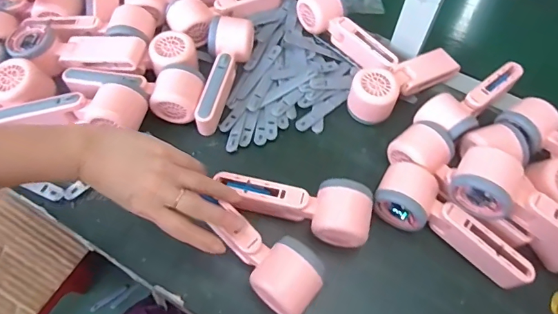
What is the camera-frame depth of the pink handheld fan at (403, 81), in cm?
56.1
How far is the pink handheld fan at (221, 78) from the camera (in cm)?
54.1
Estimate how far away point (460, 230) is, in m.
0.435
